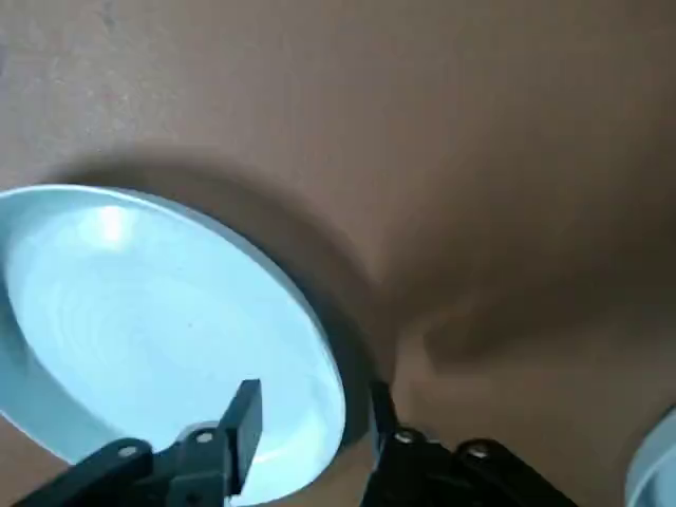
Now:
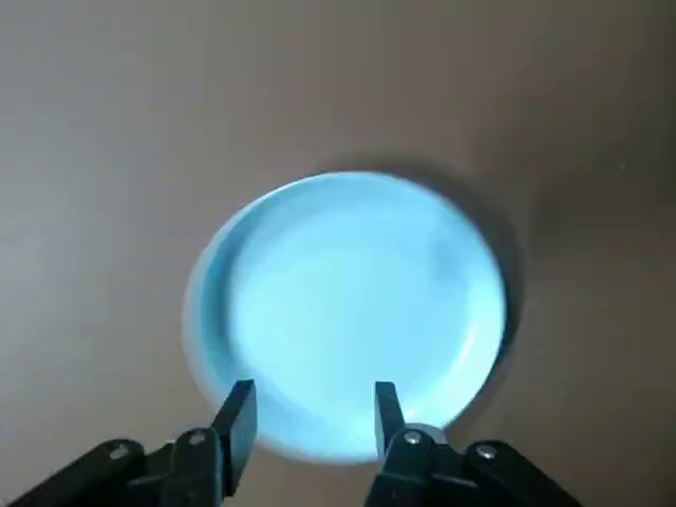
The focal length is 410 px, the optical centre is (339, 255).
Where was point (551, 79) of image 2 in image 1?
out of view
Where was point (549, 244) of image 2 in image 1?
out of view
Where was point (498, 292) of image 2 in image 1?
out of view
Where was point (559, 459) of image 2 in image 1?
out of view
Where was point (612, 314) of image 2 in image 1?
out of view
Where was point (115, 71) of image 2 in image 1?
out of view
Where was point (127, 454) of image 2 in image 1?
on the gripper
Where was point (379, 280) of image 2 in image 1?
out of view
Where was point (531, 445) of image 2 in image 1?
out of view
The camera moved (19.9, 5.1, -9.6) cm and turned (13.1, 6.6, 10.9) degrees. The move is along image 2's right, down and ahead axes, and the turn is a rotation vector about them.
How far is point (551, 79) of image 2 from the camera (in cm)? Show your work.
Match in image 1: out of view, so can't triangulate
Depth by eye ≈ 22.4 cm
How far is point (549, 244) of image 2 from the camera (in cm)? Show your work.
Match in image 1: out of view, so can't triangulate
Depth by eye ≈ 25.1 cm
